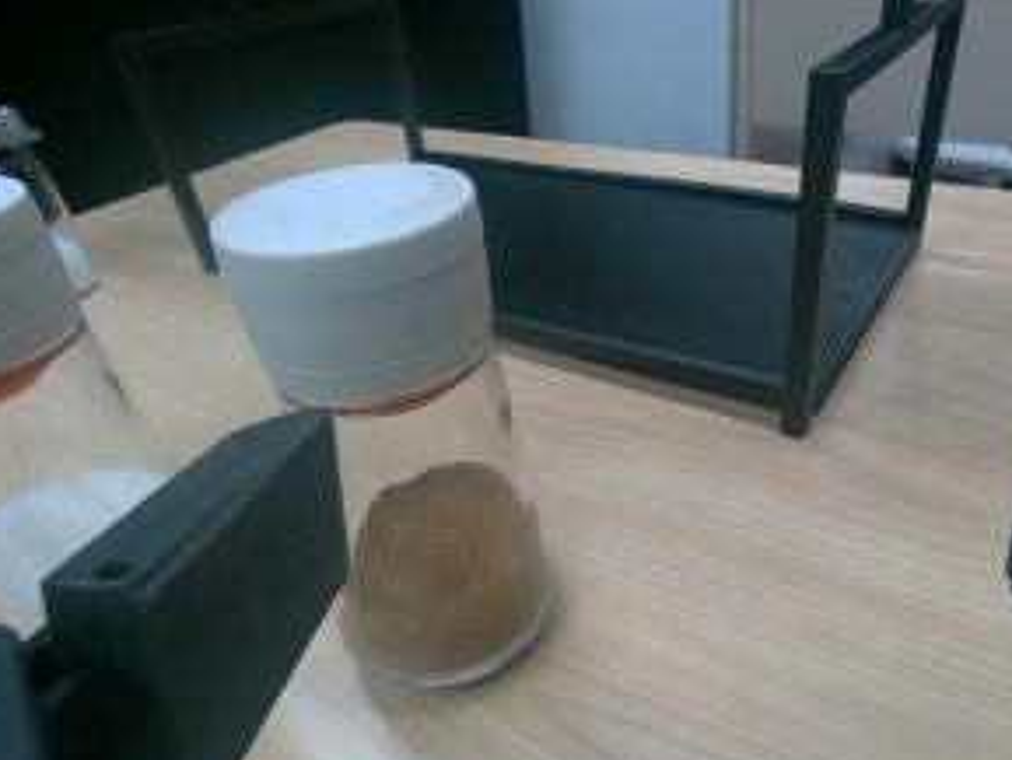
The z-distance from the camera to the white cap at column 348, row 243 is 0.158 metres.
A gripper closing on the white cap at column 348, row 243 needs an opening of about 0.056 metres.
